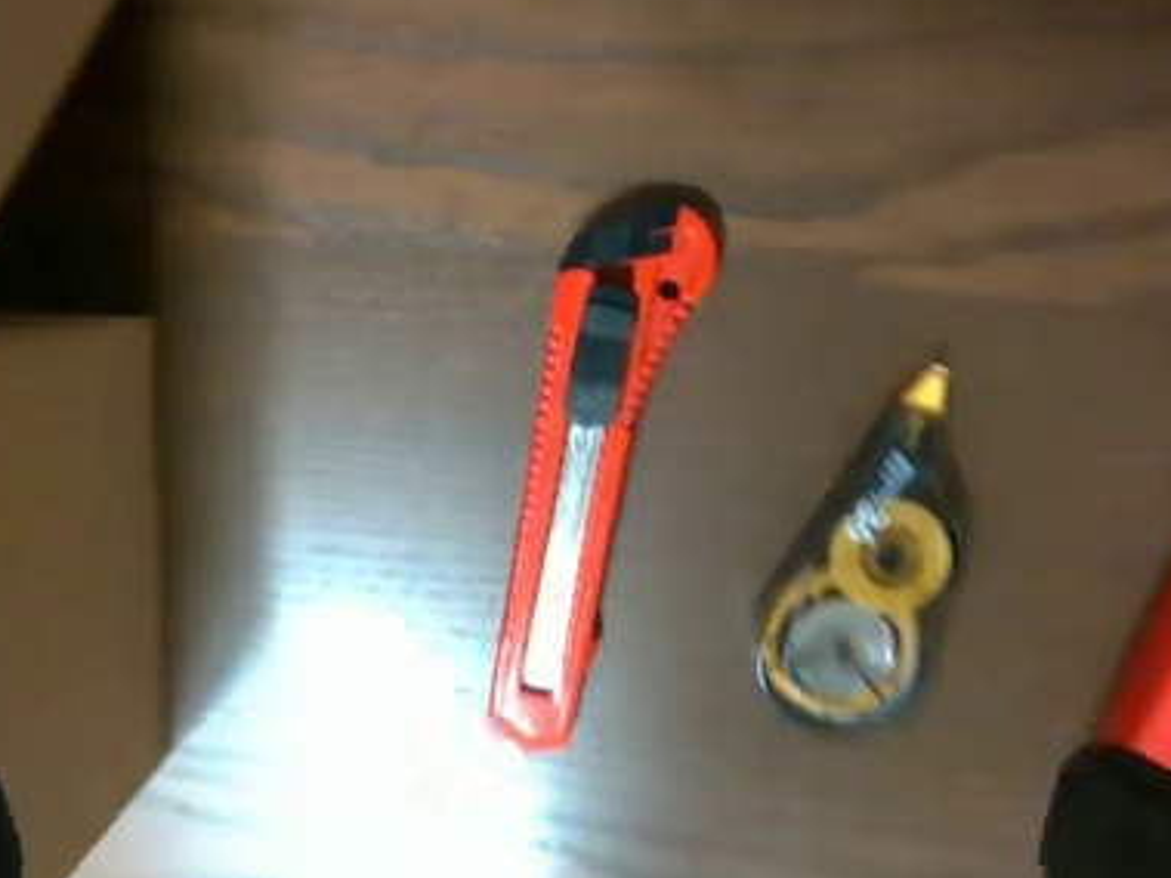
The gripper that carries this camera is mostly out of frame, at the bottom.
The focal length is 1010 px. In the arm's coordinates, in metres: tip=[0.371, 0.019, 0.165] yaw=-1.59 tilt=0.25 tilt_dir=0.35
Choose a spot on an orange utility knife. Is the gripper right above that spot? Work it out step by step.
Orange utility knife: pixel (638, 267)
Spot straight below the gripper: (559, 486)
Offset right in the picture: about 0.018 m
Offset up in the picture: about 0.055 m
Picture right, in the arm's axes = (cos(yaw), sin(yaw)) = (cos(-1.59), sin(-1.59)) = (-0.019, -1.000)
Picture up, in the arm's axes = (-sin(yaw), cos(yaw)) = (1.000, -0.019)
Move = offset right * picture right + offset up * picture up = 0.018 * (-0.019, -1.000) + 0.055 * (1.000, -0.019) = (0.055, -0.019) m
Target = tip + move = (0.371, 0.019) + (0.055, -0.019) = (0.426, 0.000) m
Length of the move = sqrt(0.055^2 + (-0.019)^2) = 0.058 m
Lined up (within 0.02 m)? 0.058 >= 0.02, so no
